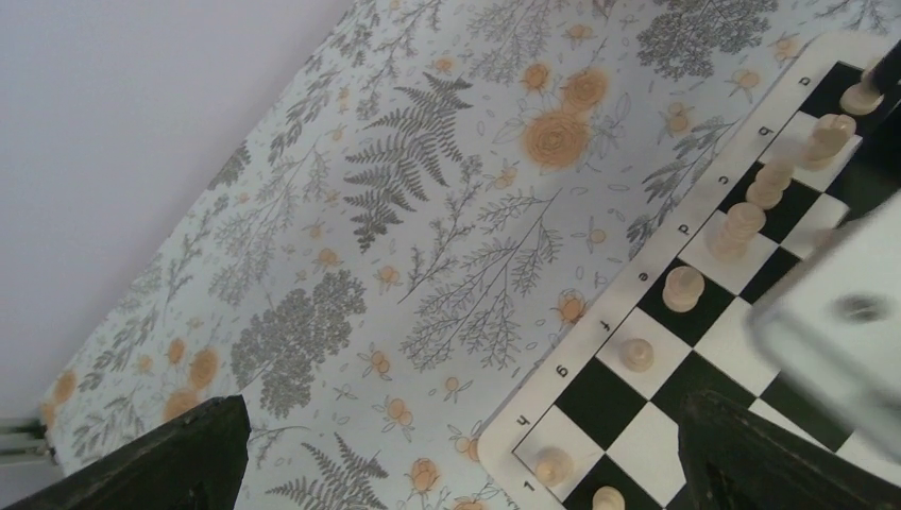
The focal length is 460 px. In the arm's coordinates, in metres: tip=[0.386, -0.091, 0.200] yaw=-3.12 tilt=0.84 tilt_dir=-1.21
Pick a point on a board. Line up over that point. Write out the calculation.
Board: at (590, 408)
Where the gripper would land: (580, 418)
Gap right in the image: about 0.005 m
Gap up in the image: about 0.005 m
Image right, in the arm's axes = (cos(yaw), sin(yaw)) = (cos(-3.12), sin(-3.12)) = (-1.000, -0.022)
Image up, in the arm's axes = (-sin(yaw), cos(yaw)) = (0.022, -1.000)
Move = gap right * image right + gap up * image up = 0.005 * (-1.000, -0.022) + 0.005 * (0.022, -1.000) = (-0.005, -0.005) m
Goal = tip + move = (0.386, -0.091) + (-0.005, -0.005) = (0.381, -0.096) m
Distance to move = sqrt((-0.005)^2 + (-0.005)^2) = 0.007 m
Lined up before the move (within 0.02 m)? 0.007 < 0.02, so yes
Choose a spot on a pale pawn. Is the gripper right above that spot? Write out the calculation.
Pale pawn: at (833, 128)
Where the gripper would land: (580, 418)
Gap right in the image: about 0.139 m
Gap up in the image: about 0.132 m
Image right, in the arm's axes = (cos(yaw), sin(yaw)) = (cos(-3.12), sin(-3.12)) = (-1.000, -0.022)
Image up, in the arm's axes = (-sin(yaw), cos(yaw)) = (0.022, -1.000)
Move = gap right * image right + gap up * image up = 0.139 * (-1.000, -0.022) + 0.132 * (0.022, -1.000) = (-0.136, -0.135) m
Goal = tip + move = (0.386, -0.091) + (-0.136, -0.135) = (0.250, -0.226) m
Distance to move = sqrt((-0.136)^2 + (-0.135)^2) = 0.192 m
Lined up (within 0.02 m)? 0.192 >= 0.02, so no
